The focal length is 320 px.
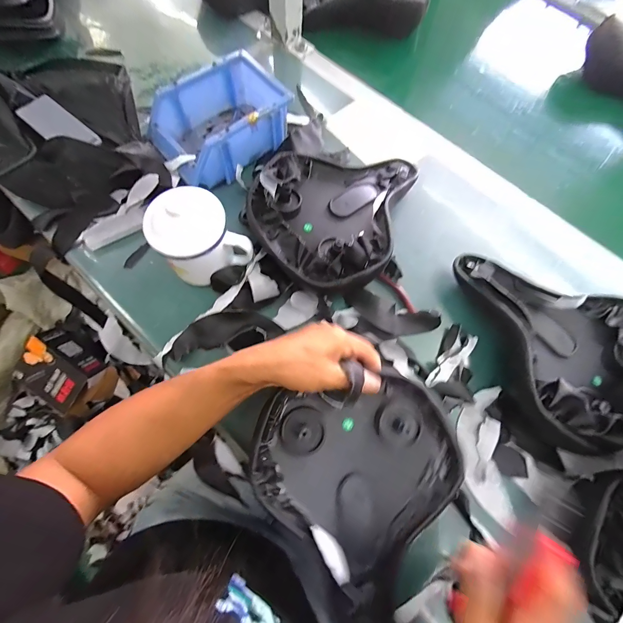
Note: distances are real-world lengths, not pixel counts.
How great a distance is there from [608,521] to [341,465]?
254 millimetres

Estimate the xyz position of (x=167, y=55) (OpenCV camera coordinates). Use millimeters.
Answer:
(-423, -751, 931)

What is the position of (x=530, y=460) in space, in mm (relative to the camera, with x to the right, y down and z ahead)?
(245, 167, 356)

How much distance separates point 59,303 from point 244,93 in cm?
63.5

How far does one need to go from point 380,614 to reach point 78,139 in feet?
2.010

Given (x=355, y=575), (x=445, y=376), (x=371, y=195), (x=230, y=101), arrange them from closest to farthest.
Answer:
(x=355, y=575) < (x=445, y=376) < (x=371, y=195) < (x=230, y=101)

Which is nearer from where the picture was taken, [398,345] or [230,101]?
[398,345]

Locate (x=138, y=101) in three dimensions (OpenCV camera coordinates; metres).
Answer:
(-0.285, -0.345, 0.521)

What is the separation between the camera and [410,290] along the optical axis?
42.8 centimetres

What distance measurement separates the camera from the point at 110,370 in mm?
683

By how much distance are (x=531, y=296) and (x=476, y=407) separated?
0.147 metres

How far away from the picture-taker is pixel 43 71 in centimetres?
50.7

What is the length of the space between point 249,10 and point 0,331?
869 millimetres

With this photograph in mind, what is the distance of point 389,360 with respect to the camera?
37.9 centimetres

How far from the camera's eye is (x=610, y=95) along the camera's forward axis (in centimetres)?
61.7

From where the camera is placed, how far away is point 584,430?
307 mm

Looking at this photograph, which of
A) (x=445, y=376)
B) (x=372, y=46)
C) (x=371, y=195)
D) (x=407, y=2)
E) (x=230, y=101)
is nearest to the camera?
(x=445, y=376)

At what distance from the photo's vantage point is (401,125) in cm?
51.8

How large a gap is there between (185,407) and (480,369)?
0.343 meters

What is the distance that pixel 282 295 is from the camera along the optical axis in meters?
0.405

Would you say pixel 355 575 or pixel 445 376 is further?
pixel 445 376

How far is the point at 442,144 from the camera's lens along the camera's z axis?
50.4cm

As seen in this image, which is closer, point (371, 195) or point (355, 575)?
point (355, 575)
